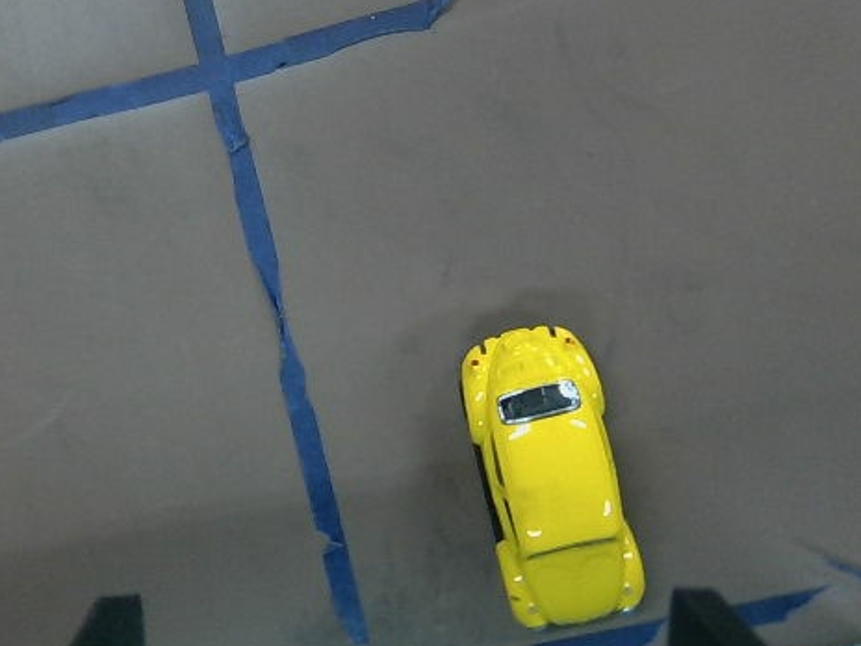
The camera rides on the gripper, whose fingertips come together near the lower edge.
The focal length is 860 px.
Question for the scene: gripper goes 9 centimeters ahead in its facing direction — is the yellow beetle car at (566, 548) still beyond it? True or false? true
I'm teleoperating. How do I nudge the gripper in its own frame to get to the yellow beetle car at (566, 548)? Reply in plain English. Measured from the fingertips in the end effector's frame, the yellow beetle car at (566, 548) lies 6.3 centimeters right, 3.5 centimeters down and 12.2 centimeters forward.
